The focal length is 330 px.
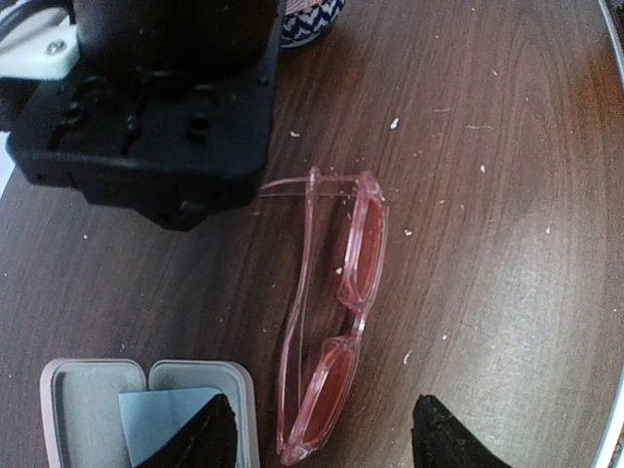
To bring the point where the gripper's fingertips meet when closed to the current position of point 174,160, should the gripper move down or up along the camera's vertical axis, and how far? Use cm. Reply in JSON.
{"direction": "up", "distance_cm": 7.0}

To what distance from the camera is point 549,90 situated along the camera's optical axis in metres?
0.185

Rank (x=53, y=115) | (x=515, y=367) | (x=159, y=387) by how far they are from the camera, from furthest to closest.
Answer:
(x=159, y=387) > (x=515, y=367) > (x=53, y=115)

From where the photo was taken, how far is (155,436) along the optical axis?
0.520ft

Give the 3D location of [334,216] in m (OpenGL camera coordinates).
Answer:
(0.009, 0.016, -0.194)

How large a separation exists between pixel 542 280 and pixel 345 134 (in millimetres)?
153

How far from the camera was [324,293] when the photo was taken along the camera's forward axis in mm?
182

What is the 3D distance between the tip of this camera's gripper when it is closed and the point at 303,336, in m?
0.086

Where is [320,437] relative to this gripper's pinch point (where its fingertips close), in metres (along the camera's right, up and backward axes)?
(-0.001, -0.050, -0.061)

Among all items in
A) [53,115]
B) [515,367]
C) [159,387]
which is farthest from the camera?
[159,387]

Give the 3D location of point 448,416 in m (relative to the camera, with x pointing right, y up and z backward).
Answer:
(0.034, -0.046, -0.075)

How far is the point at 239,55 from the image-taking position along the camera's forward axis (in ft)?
0.215

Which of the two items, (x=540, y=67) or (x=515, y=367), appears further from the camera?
(x=540, y=67)

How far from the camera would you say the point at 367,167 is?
0.199 m

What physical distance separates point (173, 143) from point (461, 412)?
0.174 meters

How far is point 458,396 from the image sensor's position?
150 mm

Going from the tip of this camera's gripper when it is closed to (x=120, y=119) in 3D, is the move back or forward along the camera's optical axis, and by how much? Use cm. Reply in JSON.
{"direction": "back", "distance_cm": 3.3}

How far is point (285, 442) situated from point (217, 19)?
0.190 m

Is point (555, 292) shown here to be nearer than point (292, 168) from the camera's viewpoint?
Yes

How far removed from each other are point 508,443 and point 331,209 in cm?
17.1

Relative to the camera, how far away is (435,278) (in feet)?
0.560

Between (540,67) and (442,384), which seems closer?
(442,384)

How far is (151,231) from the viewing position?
8.85 inches

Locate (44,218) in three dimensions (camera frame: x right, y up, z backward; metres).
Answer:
(-0.304, 0.028, -0.273)

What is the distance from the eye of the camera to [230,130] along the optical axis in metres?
0.068

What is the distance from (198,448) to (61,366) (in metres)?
0.116

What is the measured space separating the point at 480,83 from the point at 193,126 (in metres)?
0.216
